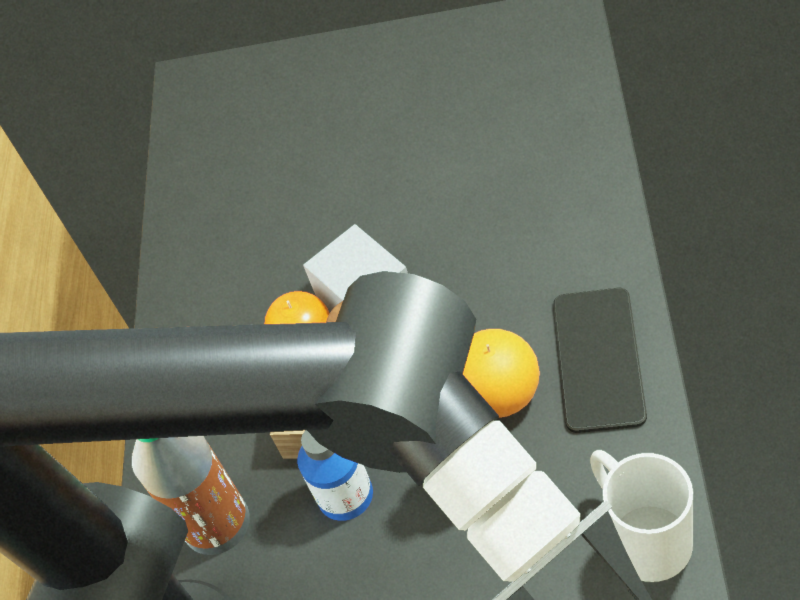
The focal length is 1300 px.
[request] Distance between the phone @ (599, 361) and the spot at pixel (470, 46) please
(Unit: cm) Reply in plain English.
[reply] The phone @ (599, 361) and the spot at pixel (470, 46) sit about 47 cm from each other.
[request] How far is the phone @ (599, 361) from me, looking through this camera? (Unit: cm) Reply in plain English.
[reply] Measured from the camera, the phone @ (599, 361) is 125 cm away.
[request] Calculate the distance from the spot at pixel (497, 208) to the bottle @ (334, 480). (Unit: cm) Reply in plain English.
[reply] The spot at pixel (497, 208) and the bottle @ (334, 480) are 39 cm apart.
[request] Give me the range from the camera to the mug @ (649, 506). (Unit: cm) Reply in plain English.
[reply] Relative to the camera, the mug @ (649, 506) sits at a depth of 116 cm.
